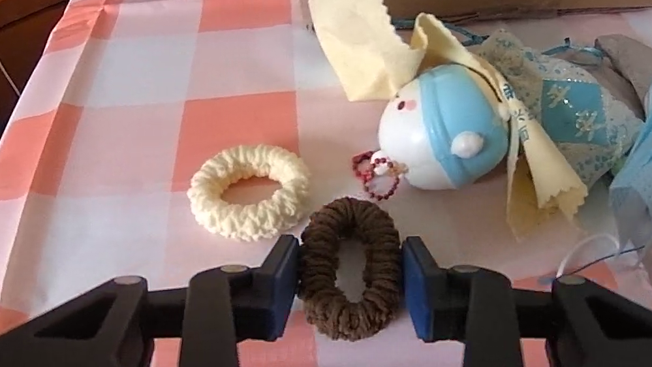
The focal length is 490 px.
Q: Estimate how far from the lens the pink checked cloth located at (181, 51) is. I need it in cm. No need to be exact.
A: around 26 centimeters
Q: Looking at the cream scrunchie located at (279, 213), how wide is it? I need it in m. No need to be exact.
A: around 0.05 meters
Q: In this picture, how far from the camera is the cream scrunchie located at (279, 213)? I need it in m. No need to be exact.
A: around 0.17 meters
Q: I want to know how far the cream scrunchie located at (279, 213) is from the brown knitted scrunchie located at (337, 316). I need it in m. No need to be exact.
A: around 0.05 meters
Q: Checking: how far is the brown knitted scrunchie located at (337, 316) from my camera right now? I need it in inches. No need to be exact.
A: around 6 inches
